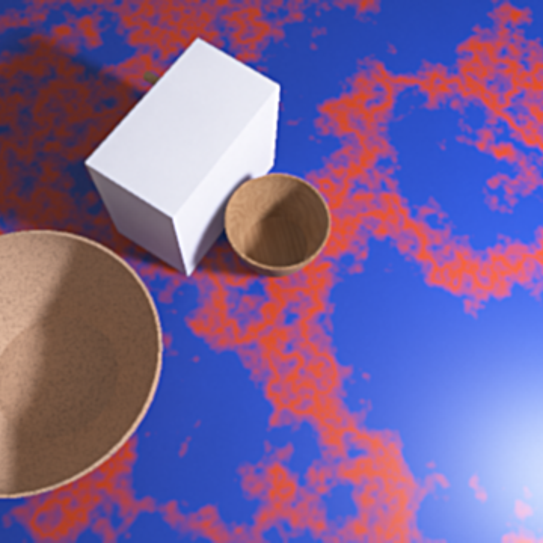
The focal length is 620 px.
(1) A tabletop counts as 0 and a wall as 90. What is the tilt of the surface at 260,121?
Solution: approx. 89 degrees
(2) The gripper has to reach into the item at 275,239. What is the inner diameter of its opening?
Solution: approx. 7 centimetres
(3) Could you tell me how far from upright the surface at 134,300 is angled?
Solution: approx. 24 degrees
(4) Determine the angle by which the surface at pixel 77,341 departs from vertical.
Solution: approx. 90 degrees
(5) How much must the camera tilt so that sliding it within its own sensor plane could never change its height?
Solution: approx. 20 degrees
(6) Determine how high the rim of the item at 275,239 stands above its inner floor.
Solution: approx. 4 centimetres
